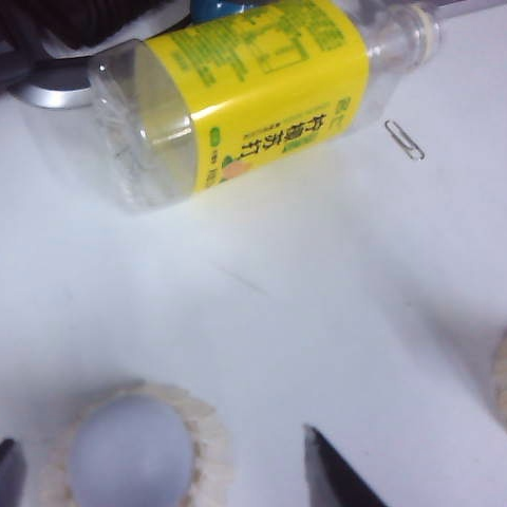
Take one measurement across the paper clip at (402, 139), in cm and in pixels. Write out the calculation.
True size ≈ 2.8 cm
Opposite edges: (385, 121), (421, 158)
Apparent size = √((421 - 385)² + (158 - 121)²) = 52 px
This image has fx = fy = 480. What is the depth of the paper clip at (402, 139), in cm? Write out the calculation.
Distance from the camera = focal length · true size / apparent size = 480 · 2.8 / 52 = 25.8 cm
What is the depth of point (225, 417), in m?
0.178
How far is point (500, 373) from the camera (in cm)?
19.5
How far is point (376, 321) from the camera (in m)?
0.203
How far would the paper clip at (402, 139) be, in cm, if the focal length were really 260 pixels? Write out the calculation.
Distance from the camera = focal length · true size / apparent size = 260 · 2.8 / 52 = 14.0 cm
